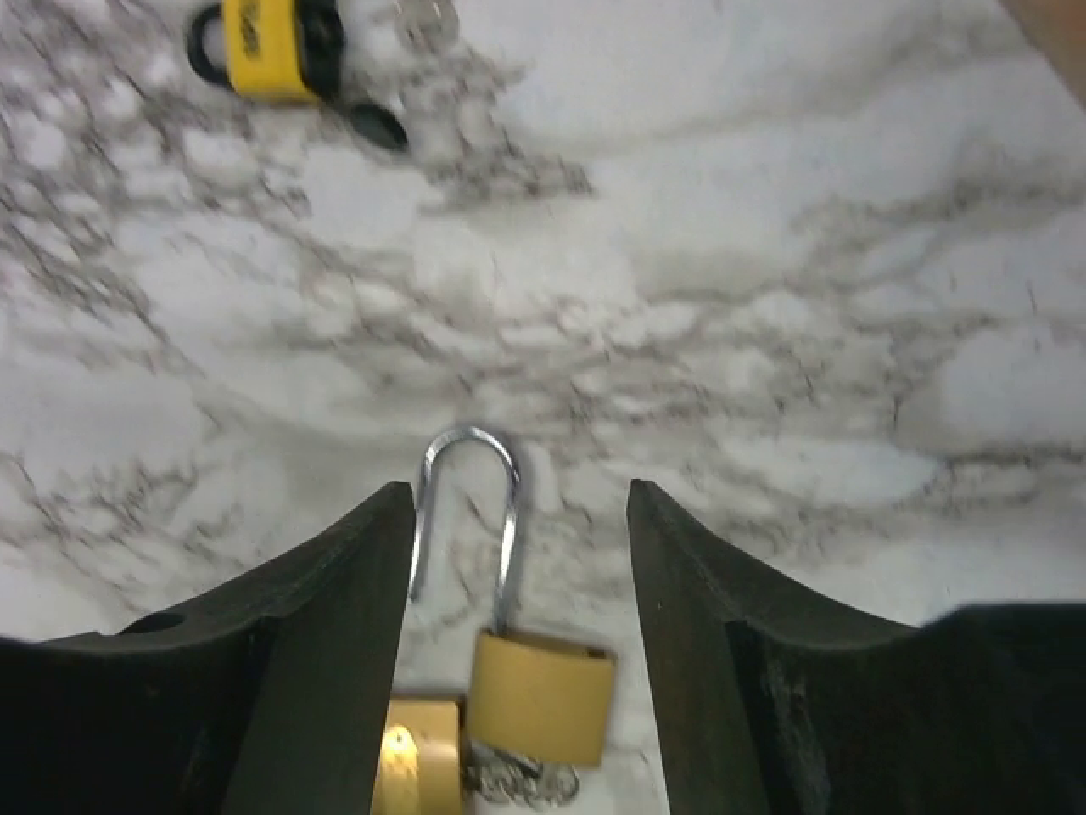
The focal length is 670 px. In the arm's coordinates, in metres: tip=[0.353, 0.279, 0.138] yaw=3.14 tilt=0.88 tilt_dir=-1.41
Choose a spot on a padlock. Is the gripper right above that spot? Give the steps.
Padlock: at (540, 691)
Spot straight below the gripper: (592, 458)
Offset right in the picture ≈ -0.020 m
Offset up in the picture ≈ -0.090 m
Picture right, in the arm's axes = (cos(yaw), sin(yaw)) = (cos(3.14), sin(3.14)) = (-1.000, 0.002)
Picture up, in the arm's axes = (-sin(yaw), cos(yaw)) = (-0.002, -1.000)
Move = offset right * picture right + offset up * picture up = -0.020 * (-1.000, 0.002) + (-0.090) * (-0.002, -1.000) = (0.020, 0.090) m
Goal = tip + move = (0.353, 0.279) + (0.020, 0.090) = (0.373, 0.369) m
Distance to move = sqrt(0.020^2 + 0.090^2) = 0.092 m
Lined up (within 0.02 m)? 0.092 >= 0.02, so no
